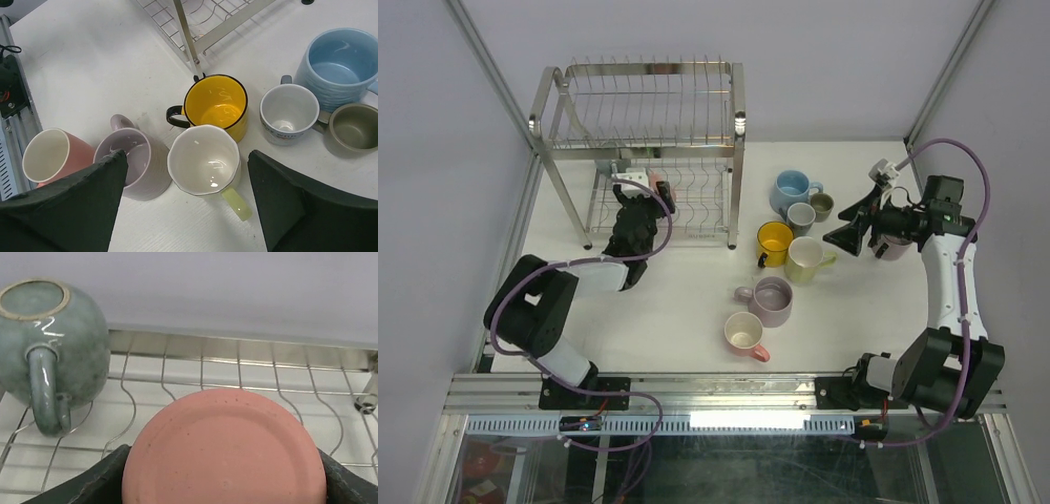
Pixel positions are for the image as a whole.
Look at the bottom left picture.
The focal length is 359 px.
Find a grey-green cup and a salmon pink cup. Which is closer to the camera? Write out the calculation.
Grey-green cup: at (41, 339), depth ≈ 23.8 cm
Salmon pink cup: at (224, 489), depth ≈ 10.3 cm
Comparison: 10.3 < 23.8
Answer: salmon pink cup
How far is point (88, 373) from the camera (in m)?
0.268
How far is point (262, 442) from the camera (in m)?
0.109
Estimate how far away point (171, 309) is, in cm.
47.6
